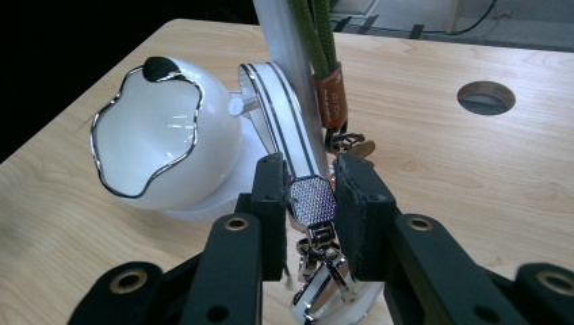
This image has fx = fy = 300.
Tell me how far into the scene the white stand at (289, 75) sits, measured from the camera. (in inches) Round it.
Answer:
about 6 inches
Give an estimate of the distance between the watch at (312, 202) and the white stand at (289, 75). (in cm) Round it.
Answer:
about 7 centimeters
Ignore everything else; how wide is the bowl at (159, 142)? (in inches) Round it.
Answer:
about 5 inches
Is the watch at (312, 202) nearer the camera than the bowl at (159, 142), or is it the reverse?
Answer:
the watch
